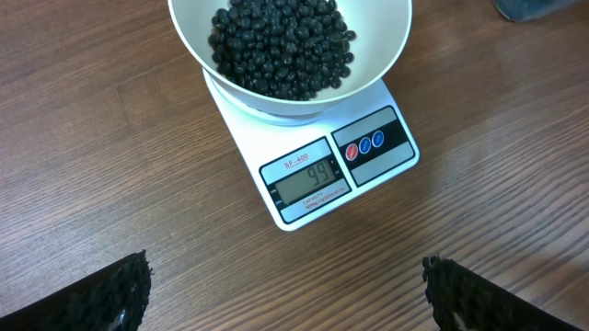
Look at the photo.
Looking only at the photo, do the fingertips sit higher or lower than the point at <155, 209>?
Lower.
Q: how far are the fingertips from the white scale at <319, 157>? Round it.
0.18 metres.
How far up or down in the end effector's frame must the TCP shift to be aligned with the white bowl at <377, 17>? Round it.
0.07 metres up.
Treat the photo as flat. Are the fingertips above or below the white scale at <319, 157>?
Below.
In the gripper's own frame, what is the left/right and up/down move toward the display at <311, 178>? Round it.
0.02 metres right / 0.05 metres down.
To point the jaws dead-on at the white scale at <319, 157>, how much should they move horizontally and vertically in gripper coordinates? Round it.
0.02 metres right / 0.04 metres down.
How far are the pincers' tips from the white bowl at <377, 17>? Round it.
0.22 metres.
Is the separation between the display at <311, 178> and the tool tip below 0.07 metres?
No.
